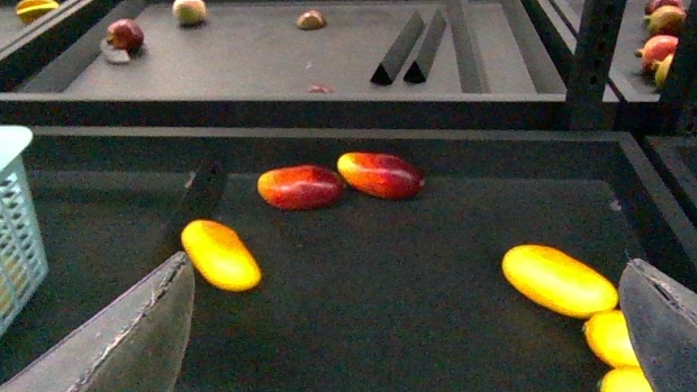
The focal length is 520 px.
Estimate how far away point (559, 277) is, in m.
0.574
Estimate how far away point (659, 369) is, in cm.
8.9
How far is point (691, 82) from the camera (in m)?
0.747
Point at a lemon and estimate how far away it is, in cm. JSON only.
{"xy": [606, 328], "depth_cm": 52.8}
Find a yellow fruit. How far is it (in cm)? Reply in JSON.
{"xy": [562, 284], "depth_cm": 56.8}
